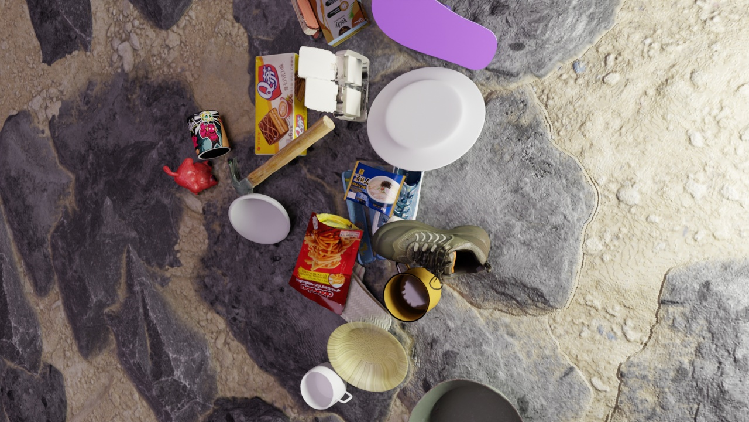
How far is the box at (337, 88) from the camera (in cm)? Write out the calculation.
Opposite edges: (345, 49), (345, 120)
Physical size ≈ 14.8 cm
Size in pixels = 120 − 49 = 71 px
Focal length ≈ 540 px
Distance = focal length × physical size ÷ size in pixels = 540 × 14.8 ÷ 71 = 112.6 cm
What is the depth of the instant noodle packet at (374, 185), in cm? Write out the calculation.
Opposite edges: (350, 177), (399, 194)
Physical size ≈ 10.6 cm
Size in pixels = √((399 − 350)² + (194 − 177)²) = 52 px
Distance = focal length × physical size ÷ size in pixels = 540 × 10.6 ÷ 52 = 110.1 cm
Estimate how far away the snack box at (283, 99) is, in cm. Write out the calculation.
Opposite edges: (273, 54), (273, 155)
Physical size ≈ 23.5 cm
Size in pixels = 155 − 54 = 101 px
Distance = focal length × physical size ÷ size in pixels = 540 × 23.5 ÷ 101 = 125.6 cm
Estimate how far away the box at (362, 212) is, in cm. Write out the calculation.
Opposite edges: (351, 170), (368, 263)
Physical size ≈ 20.7 cm
Size in pixels = √((368 − 351)² + (263 − 170)²) = 95 px
Distance = focal length × physical size ÷ size in pixels = 540 × 20.7 ÷ 95 = 117.7 cm
